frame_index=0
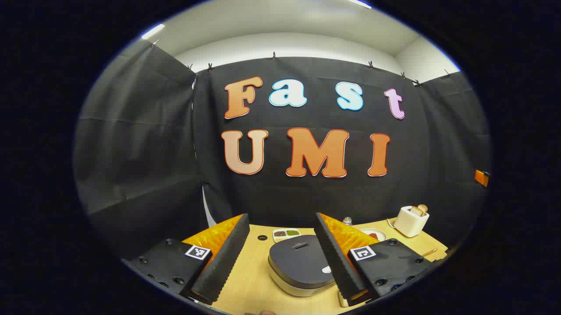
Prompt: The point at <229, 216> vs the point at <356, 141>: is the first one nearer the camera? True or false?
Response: False

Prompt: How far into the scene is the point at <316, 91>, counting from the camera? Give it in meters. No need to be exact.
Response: 0.75 m

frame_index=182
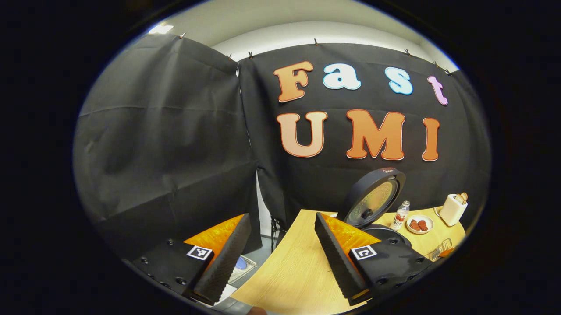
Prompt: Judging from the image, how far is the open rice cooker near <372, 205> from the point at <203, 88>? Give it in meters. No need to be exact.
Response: 0.97 m

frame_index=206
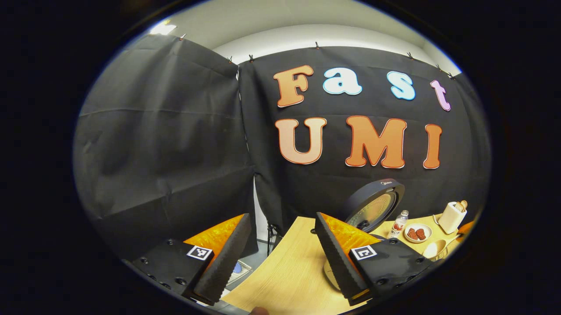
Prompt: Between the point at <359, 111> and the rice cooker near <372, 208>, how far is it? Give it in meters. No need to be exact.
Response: 0.60 m

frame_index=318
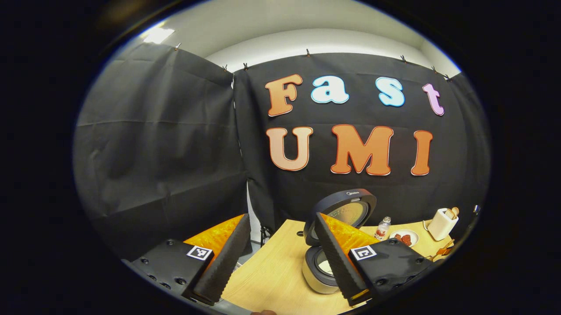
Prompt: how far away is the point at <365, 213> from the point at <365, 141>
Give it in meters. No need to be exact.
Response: 0.47 m

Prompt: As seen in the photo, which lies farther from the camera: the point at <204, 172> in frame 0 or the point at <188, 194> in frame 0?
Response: The point at <204, 172> in frame 0

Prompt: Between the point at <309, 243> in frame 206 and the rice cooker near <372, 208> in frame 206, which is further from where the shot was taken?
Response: The point at <309, 243> in frame 206

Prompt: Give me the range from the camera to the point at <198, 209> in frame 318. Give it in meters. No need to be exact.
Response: 0.62 m

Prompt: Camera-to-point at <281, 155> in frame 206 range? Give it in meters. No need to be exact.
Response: 0.95 m

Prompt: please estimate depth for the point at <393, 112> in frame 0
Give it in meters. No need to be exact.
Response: 0.69 m

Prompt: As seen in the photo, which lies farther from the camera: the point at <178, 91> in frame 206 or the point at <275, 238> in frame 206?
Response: The point at <275, 238> in frame 206

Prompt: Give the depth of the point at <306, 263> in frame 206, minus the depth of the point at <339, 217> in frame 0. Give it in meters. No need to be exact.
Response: -0.36 m

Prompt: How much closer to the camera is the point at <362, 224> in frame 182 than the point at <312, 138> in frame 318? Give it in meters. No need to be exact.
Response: 0.46 m

